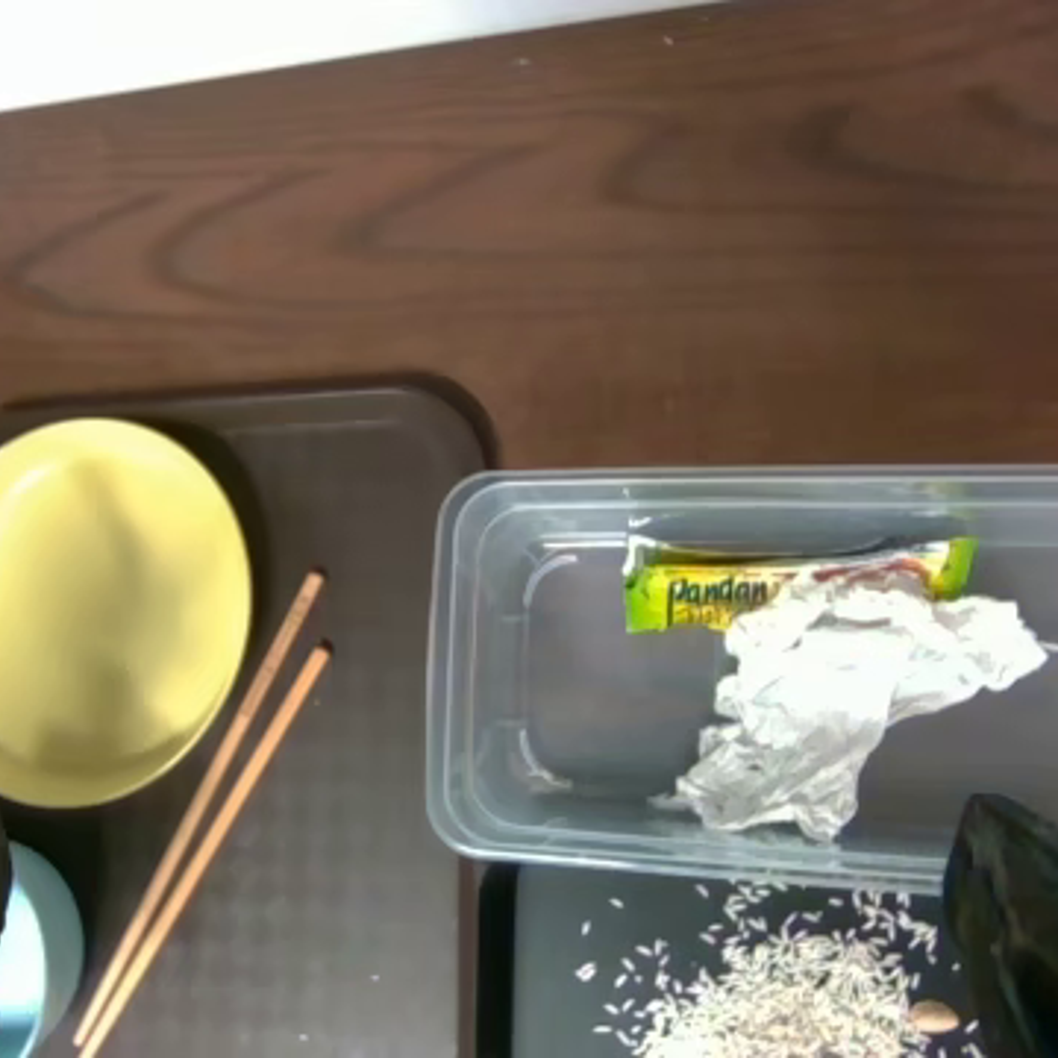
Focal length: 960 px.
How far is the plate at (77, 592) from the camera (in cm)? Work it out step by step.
True size ≈ 18.8 cm
Edge pixels: (77, 421), (77, 806)
Size in the image = 806 - 421 = 385 px
Distance from the camera = focal length · true size / size in the image = 960 · 18.8 / 385 = 46.9 cm
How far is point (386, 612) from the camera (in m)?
0.444
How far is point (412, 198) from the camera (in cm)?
48.4
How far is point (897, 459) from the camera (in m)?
0.412
